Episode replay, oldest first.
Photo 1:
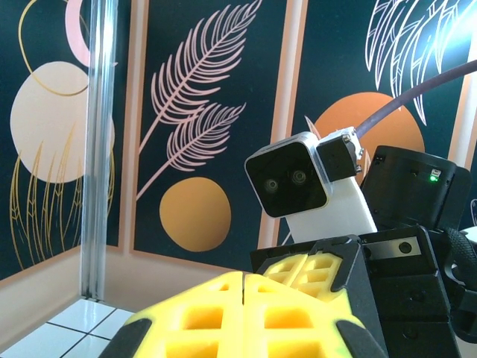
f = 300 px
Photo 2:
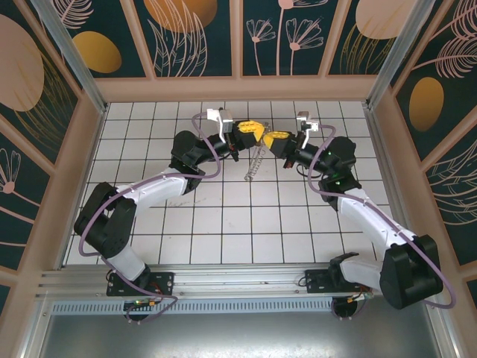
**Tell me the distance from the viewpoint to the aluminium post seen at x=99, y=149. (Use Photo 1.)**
about 0.702 m

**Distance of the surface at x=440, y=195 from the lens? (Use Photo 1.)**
about 0.207 m

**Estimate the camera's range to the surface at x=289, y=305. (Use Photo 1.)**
about 0.071 m

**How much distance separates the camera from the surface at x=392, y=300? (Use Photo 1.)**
about 0.149 m

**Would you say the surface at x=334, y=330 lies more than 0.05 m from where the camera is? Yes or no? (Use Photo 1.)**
yes

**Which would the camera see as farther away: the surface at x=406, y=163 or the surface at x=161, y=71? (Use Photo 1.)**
the surface at x=161, y=71

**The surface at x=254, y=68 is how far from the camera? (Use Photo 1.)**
about 0.629 m

